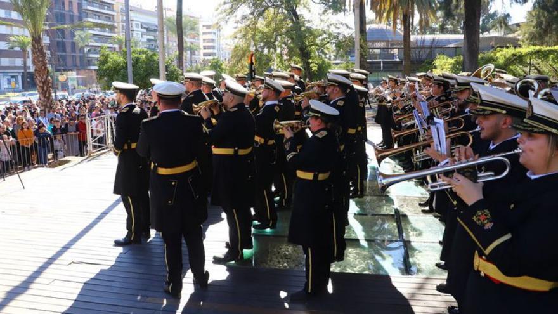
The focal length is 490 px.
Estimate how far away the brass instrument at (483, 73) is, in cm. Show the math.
Edge pixels: (472, 74), (491, 79)
Actual size ~ 30.9 cm
Size in pixels = sqrt((491 - 472)**2 + (79 - 74)**2) = 20 px
Distance from the camera = focal length * actual size / size in pixels = 490 * 30.9 / 20 = 757.0 cm
